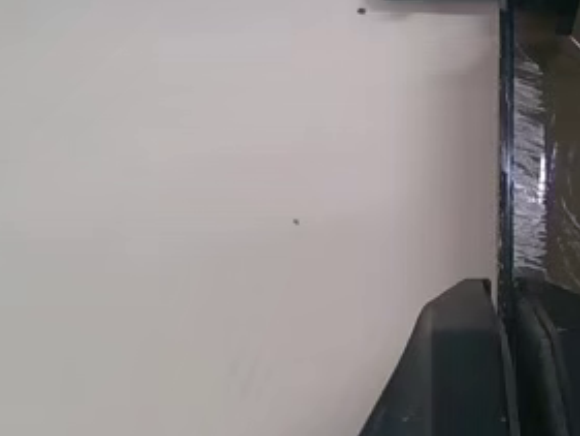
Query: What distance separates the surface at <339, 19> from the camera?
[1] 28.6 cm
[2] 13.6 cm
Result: 2
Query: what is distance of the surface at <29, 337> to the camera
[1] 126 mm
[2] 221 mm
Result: 1
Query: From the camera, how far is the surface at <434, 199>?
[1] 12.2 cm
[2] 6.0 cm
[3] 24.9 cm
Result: 1
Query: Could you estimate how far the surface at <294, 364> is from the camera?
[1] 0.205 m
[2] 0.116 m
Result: 2
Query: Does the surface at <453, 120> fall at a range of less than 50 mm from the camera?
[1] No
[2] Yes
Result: 1
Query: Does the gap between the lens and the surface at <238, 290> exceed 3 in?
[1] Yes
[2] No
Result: 1
